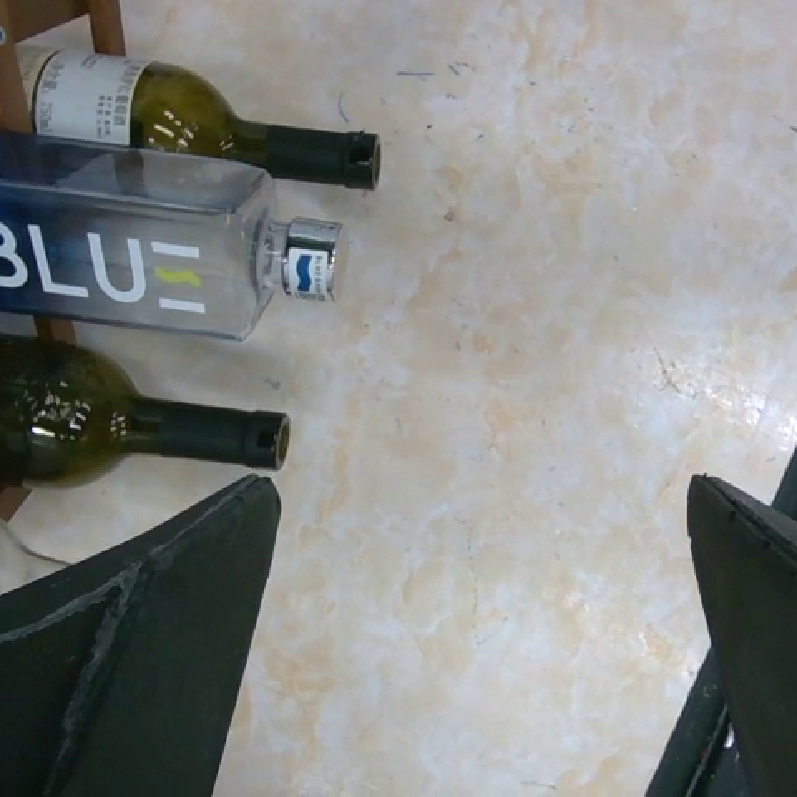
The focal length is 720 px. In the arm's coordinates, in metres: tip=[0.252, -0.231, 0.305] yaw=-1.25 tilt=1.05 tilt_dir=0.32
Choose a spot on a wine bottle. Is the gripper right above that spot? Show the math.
Wine bottle: at (39, 224)
Spot straight below the gripper: (476, 517)
Offset right in the picture ≈ -0.169 m
Offset up in the picture ≈ 0.107 m
Picture right, in the arm's axes = (cos(yaw), sin(yaw)) = (cos(-1.25), sin(-1.25)) = (0.315, -0.949)
Picture up, in the arm's axes = (-sin(yaw), cos(yaw)) = (0.949, 0.315)
Move = offset right × picture right + offset up × picture up = -0.169 × (0.315, -0.949) + 0.107 × (0.949, 0.315) = (0.048, 0.194) m
New position = tip + move = (0.252, -0.231) + (0.048, 0.194) = (0.300, -0.037) m
Distance to move = √(0.048² + 0.194²) = 0.200 m
Lined up (within 0.02 m)? 0.200 ≥ 0.02, so no
